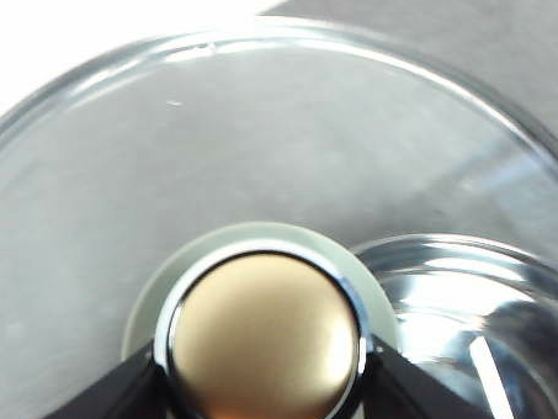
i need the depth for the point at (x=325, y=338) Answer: Roughly 10.6 cm.
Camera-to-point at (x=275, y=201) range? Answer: The point at (x=275, y=201) sits about 51.0 cm away.
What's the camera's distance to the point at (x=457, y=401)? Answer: Approximately 9.4 cm.
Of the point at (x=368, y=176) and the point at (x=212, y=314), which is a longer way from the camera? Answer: The point at (x=368, y=176) is the more distant one.
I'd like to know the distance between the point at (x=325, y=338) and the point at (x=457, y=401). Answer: roughly 2.5 cm
